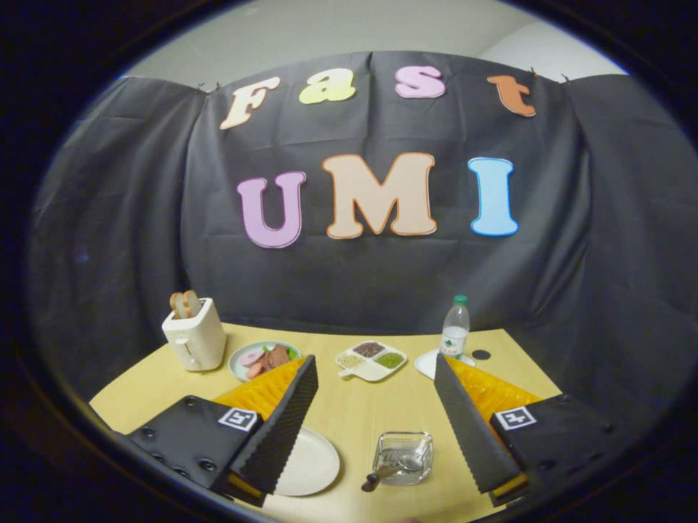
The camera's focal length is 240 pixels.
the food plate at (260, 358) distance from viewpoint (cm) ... 59.7
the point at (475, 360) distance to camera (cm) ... 54.0
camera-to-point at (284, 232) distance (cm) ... 85.5
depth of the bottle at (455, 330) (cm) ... 48.7
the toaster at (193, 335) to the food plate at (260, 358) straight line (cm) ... 20.7
